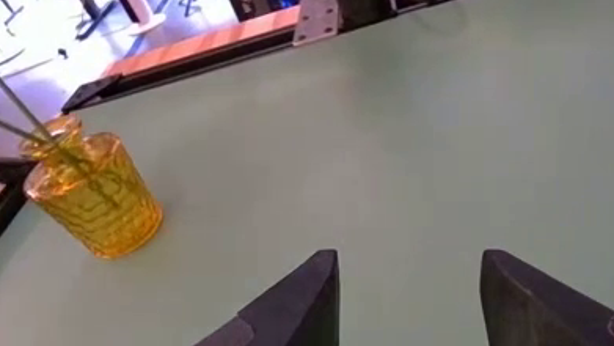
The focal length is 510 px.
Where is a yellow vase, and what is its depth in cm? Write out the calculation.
Location: (84, 183)
Edges: (45, 143), (152, 235)
Size in the image = √((152 − 45)² + (235 − 143)²) = 141 px
Real size ≈ 9.8 cm
Depth = focal length × real size ÷ size in the image = 510 × 9.8 ÷ 141 = 35.4 cm
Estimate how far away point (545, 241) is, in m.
0.285
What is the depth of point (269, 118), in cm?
47.6
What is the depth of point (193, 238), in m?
0.377
